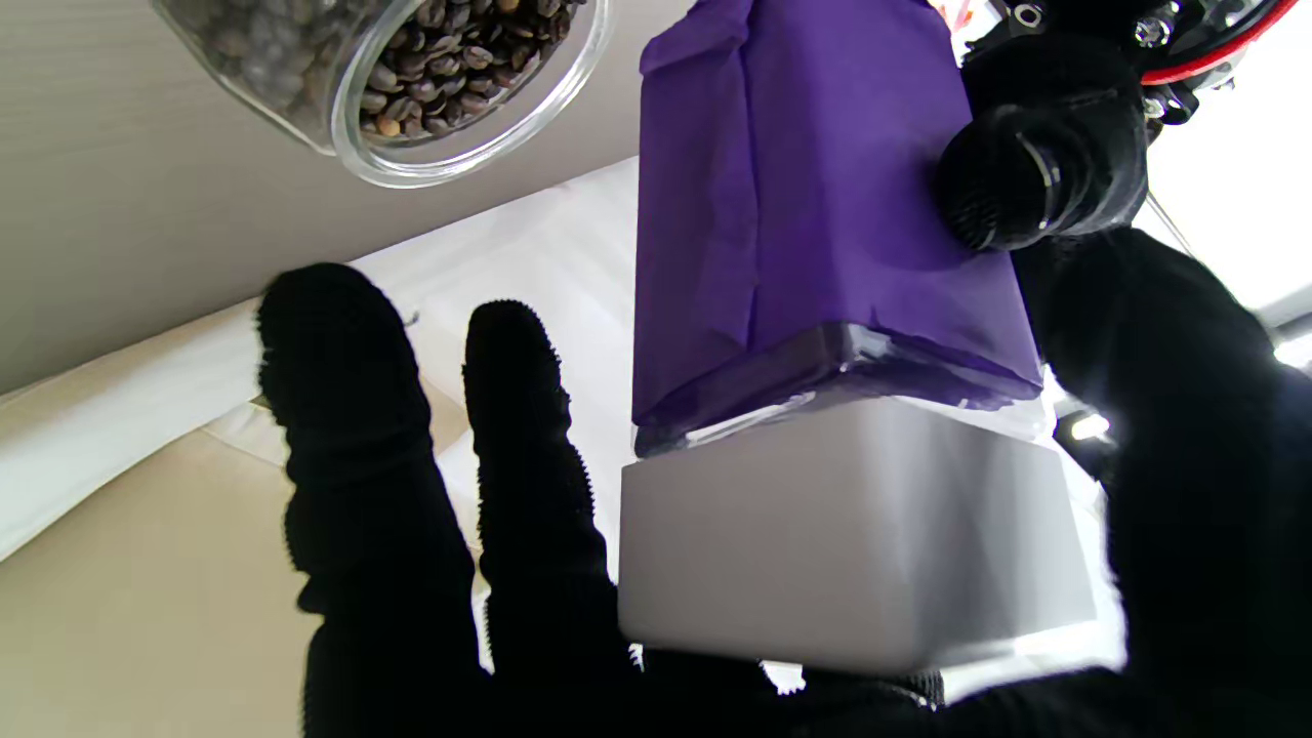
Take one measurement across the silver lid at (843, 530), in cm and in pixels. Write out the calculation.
Actual span: about 3.0 cm
Edge pixels: (822, 410), (868, 673)
Span in the image = sqrt((868 - 822)^2 + (673 - 410)^2) = 267 px
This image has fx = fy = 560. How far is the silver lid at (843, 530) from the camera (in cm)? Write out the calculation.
Depth = focal length * actual span / span in the image = 560 * 3.0 / 267 = 6.3 cm
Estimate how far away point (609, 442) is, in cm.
52.2
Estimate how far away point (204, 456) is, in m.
0.352
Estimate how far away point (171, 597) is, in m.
0.313
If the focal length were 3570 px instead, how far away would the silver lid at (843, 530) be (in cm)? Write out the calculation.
Depth = focal length * actual span / span in the image = 3570 * 3.0 / 267 = 40.1 cm
